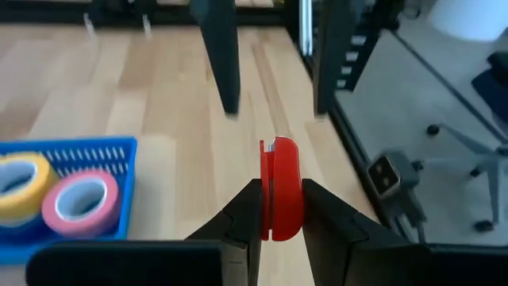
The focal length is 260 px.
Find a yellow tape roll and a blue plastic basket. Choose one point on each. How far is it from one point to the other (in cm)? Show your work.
Yellow tape roll: pixel (27, 166), depth ~ 25.0 cm
Blue plastic basket: pixel (106, 154), depth ~ 28.2 cm
Offset in the image plane ~ 6.1 cm
Depth offset = 28.2 - 25.0 = 3.2 cm
Distance = sqrt(offset in the image plane**2 + depth offset**2) = sqrt(6.1**2 + 3.2**2) = 6.9 cm
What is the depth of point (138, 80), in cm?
42.4
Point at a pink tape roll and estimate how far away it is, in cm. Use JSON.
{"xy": [82, 201], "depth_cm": 24.8}
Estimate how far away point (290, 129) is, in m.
0.389
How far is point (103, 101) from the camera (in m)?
0.386
